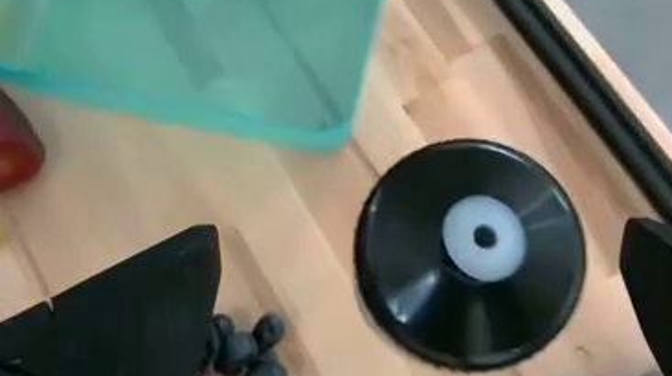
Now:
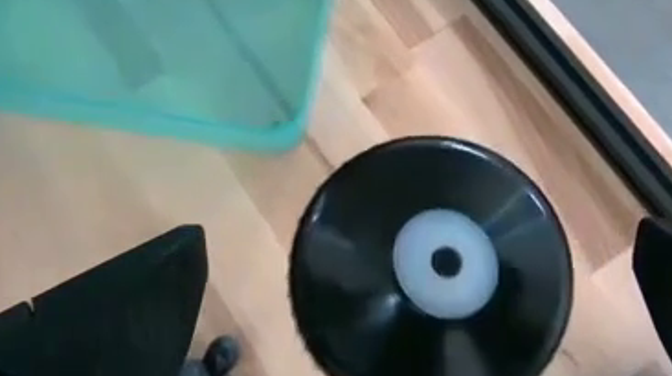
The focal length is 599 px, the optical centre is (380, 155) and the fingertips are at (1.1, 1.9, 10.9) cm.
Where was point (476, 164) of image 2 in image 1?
[511, 163]
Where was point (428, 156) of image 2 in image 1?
[470, 153]
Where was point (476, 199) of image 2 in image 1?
[510, 191]
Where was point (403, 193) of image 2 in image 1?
[449, 182]
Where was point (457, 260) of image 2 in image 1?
[493, 236]
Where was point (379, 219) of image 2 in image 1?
[433, 206]
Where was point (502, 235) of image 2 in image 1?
[531, 224]
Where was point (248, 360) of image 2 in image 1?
[290, 337]
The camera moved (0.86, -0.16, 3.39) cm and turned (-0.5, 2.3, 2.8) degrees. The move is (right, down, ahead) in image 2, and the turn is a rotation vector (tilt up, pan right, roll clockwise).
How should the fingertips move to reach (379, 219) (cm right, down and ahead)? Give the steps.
In image 1: (433, 206)
Lens distortion: small
Corrected for the turn = (433, 206) rotated by (0.5, -2.3, -2.8) degrees = (411, 199)
Parallax in x = 411 - 379 = 32 px
Pixels from centre = 411 - 380 = 31 px
Depth = (focal length · move right - pixels from centre · move ahead) / parallax = (599 · 0.86 - 31 · 3.39) / 32 = (515.14 - 105.09) / 32 = 410.05 / 32 = 12.8 cm
Right of the camera = (x - centre x) · depth / focal length = (379 - 380) · 12.8 / 599 = 0.0 cm
Down from the camera = (y - centre y) · depth / focal length = (219 - 155) · 12.8 / 599 = 1.4 cm
Offset = (right, down, depth) - fingertips = (0.0, 1.4, 12.8) - (1.1, 1.9, 10.9) = (-1.1, -0.5, 1.9) cm
Would the fingertips close on that exact spot? no
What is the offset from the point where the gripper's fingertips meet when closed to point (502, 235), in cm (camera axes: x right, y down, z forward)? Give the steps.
In image 1: (531, 224)
Lens distortion: small
Corrected for the turn = (531, 224) rotated by (0.5, -2.3, -2.8) degrees = (509, 211)
Parallax in y = 211 - 235 = -24 px
Pixels from centre = 211 - 155 = 56 px
Depth = (focal length · move down - pixels from centre · move ahead) / parallax = (599 · (-0.16) - 56 · 3.39) / (-24) = (-95.84 - 189.84) / (-24) = -285.68 / (-24) = 11.9 cm
Right of the camera = (x - centre x) · depth / focal length = (502 - 380) · 11.9 / 599 = 2.4 cm
Down from the camera = (y - centre y) · depth / focal length = (235 - 155) · 11.9 / 599 = 1.6 cm
Offset = (right, down, depth) - fingertips = (2.4, 1.6, 11.9) - (1.1, 1.9, 10.9) = (1.3, -0.3, 1.0) cm
Would the fingertips close on that exact spot? maybe
